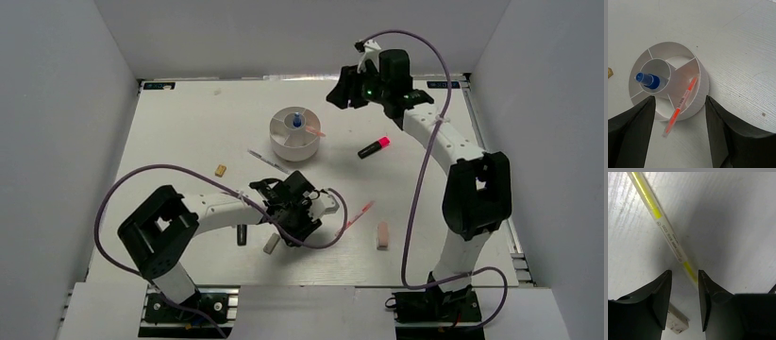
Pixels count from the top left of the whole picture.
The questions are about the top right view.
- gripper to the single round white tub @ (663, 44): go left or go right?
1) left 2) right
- 1
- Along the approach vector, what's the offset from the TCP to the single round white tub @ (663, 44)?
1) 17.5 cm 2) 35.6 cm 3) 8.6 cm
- 1
